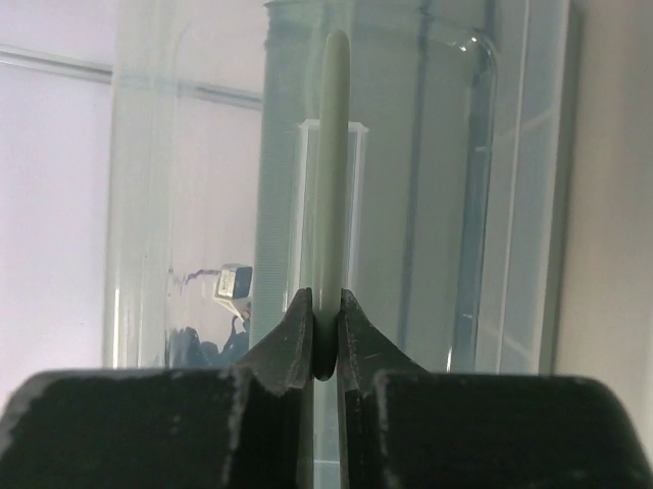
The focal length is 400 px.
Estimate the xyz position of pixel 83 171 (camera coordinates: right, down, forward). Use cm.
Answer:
(-49.7, -14.0, 79.6)

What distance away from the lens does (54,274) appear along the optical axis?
78.9cm

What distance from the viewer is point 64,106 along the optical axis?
2.529 ft

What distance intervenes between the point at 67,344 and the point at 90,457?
3.143 feet

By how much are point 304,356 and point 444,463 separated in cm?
5.6

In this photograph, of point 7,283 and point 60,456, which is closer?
point 60,456

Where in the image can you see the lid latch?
(332, 153)

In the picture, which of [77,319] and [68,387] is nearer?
[68,387]

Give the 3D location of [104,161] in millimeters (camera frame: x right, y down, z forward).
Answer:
(-462, -164, 811)

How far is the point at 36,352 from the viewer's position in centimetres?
78.5

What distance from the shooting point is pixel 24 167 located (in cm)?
75.1

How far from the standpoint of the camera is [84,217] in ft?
2.640

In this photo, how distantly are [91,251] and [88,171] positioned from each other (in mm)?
163

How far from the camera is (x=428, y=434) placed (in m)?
0.031

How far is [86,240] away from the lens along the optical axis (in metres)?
0.809

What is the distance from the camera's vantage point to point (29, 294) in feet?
2.532

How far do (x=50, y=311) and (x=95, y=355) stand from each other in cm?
12.7
